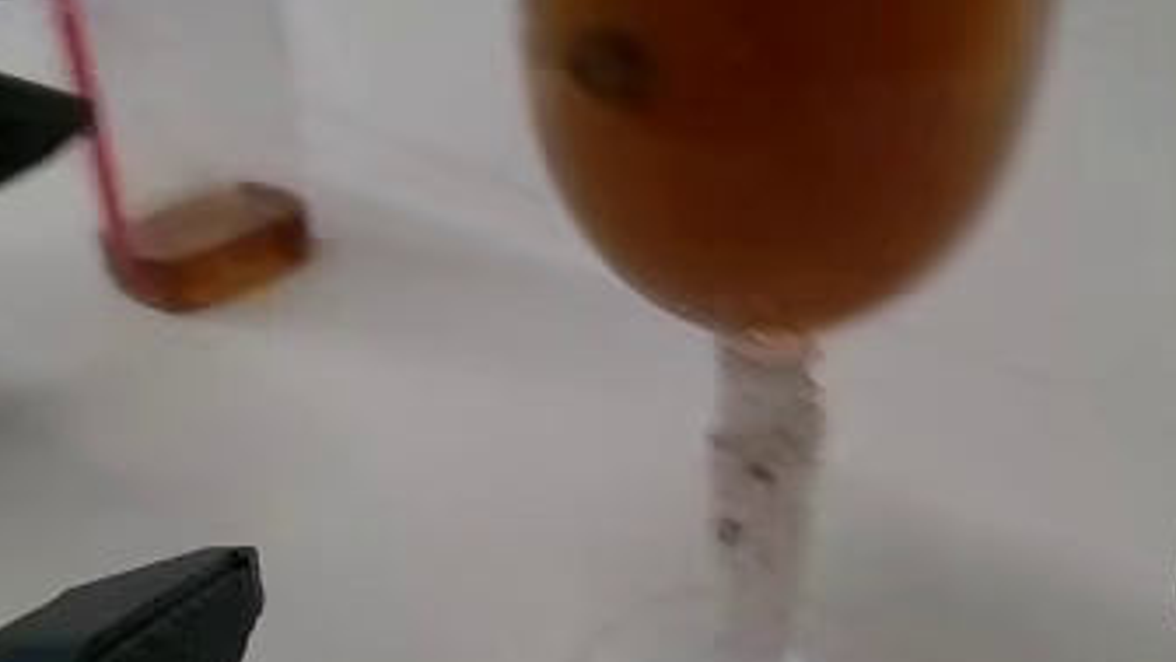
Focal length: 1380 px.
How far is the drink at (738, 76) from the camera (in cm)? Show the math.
True size: about 6.0 cm
Opposite edges: (528, 68), (1028, 89)
Size in pixels = sqrt((1028 - 528)^2 + (89 - 68)^2) = 500 px
Distance from the camera = focal length * true size / size in pixels = 1380 * 6.0 / 500 = 16.6 cm
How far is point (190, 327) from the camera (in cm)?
38.0
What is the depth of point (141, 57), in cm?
35.9
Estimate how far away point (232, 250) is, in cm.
39.2
